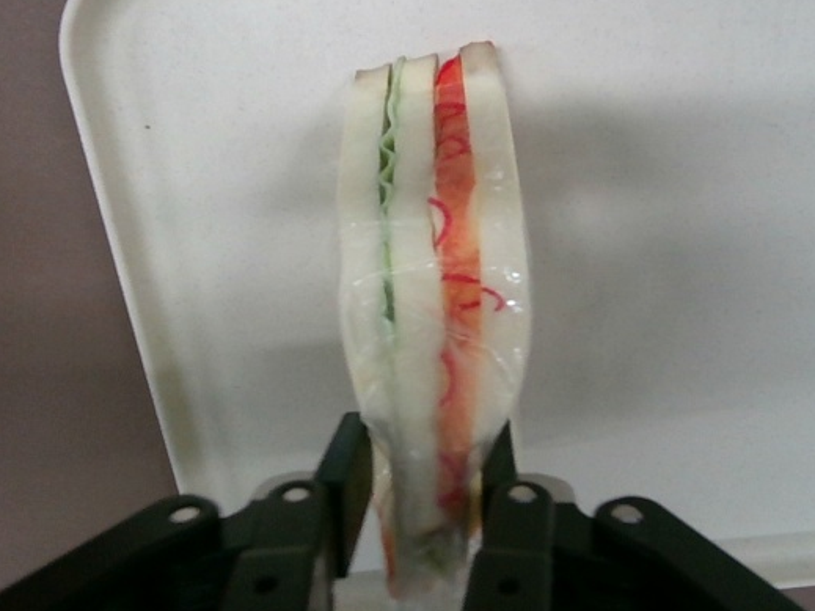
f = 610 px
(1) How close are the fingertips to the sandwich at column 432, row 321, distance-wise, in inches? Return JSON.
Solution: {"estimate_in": 1.9}
